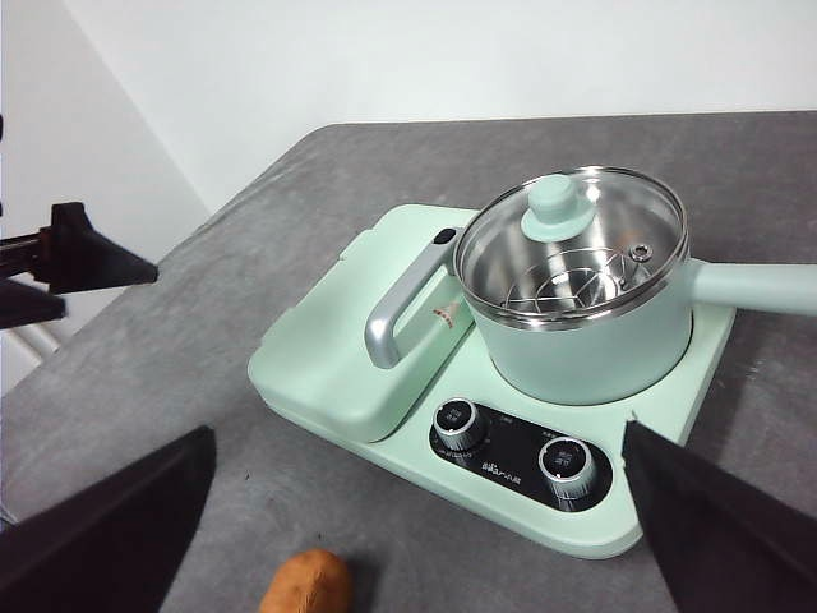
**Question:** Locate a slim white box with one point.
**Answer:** Can't see any slim white box.

**Question:** Relative to the gripper, how far over to the left or right is the control knobs near x=567, y=466? (in cm)
**Answer:** right by 9.2

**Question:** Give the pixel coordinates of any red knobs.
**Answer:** Not visible.

